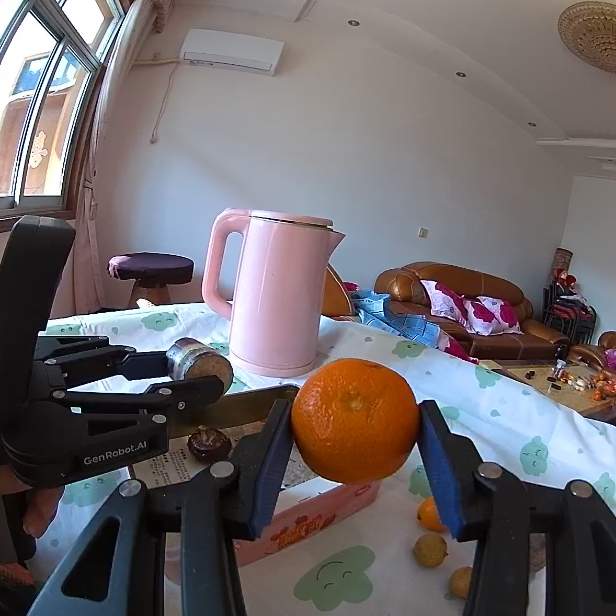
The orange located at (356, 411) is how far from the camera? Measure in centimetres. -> From the lens, the orange located at (356, 411) is about 9.9 centimetres away.
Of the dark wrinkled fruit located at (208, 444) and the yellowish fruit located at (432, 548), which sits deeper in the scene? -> Between the dark wrinkled fruit located at (208, 444) and the yellowish fruit located at (432, 548), the object deeper in the scene is the dark wrinkled fruit.
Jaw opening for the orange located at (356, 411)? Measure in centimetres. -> The breadth of the orange located at (356, 411) is about 4.3 centimetres.
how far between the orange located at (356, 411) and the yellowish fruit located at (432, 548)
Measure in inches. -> Measured in 3D, the distance from the orange located at (356, 411) to the yellowish fruit located at (432, 548) is 7.0 inches.
